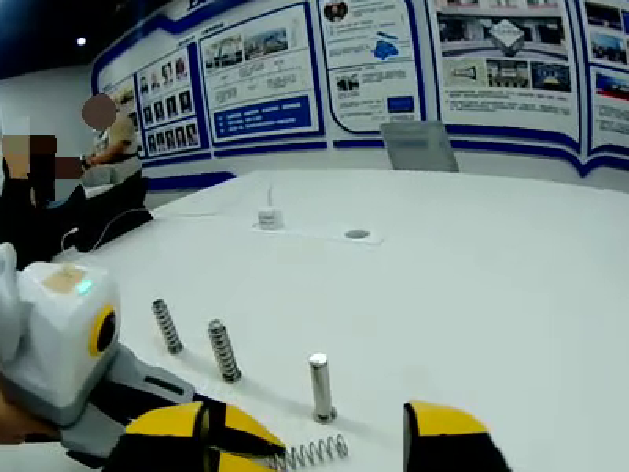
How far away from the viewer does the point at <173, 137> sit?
3.22 meters
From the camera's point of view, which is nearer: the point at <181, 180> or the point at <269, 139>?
the point at <269, 139>
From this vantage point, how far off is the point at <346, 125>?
2.30 meters
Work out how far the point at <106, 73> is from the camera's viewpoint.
3.45 meters
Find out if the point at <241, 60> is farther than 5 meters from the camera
no
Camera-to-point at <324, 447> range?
0.19 meters
